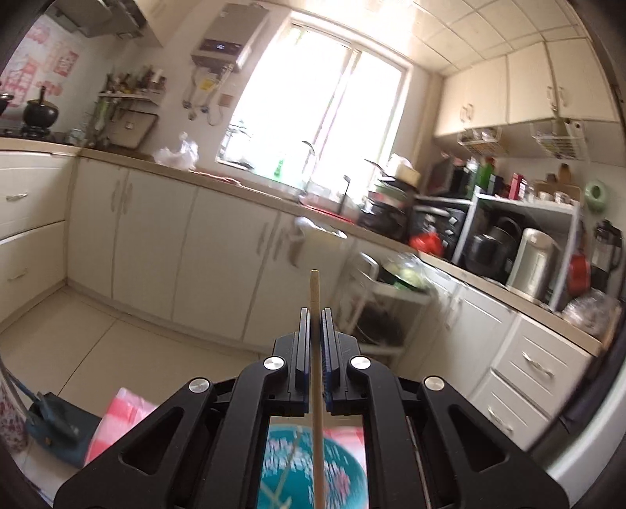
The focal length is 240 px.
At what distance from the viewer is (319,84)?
1.41m

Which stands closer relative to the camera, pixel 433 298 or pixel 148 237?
pixel 148 237

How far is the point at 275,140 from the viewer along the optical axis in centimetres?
144.9

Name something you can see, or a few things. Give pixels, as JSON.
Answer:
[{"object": "blue cut-out basket", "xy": [309, 466]}, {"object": "wooden chopstick", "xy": [314, 286]}, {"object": "blue bag", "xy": [59, 435]}, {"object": "wire rack cart", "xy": [387, 298]}]

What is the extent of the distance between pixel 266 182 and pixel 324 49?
3.888 feet

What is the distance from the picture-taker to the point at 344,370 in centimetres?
7.5

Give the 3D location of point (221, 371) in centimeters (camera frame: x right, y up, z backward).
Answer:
(-40.3, -52.7, -93.5)

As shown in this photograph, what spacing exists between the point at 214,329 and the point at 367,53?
222.0cm

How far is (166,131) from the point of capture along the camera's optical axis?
119.6 centimetres

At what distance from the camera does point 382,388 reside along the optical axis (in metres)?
0.06

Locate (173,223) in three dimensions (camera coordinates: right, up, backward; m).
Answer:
(-0.588, 0.129, -0.897)

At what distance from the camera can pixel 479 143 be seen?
1091 millimetres

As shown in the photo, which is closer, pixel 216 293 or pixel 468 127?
pixel 216 293

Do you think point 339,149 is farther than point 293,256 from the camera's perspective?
Yes

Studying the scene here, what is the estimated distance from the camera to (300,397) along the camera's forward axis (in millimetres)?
66

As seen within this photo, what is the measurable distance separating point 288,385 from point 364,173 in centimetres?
170.6

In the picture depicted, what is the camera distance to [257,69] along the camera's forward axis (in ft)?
4.19

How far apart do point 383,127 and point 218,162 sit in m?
1.19
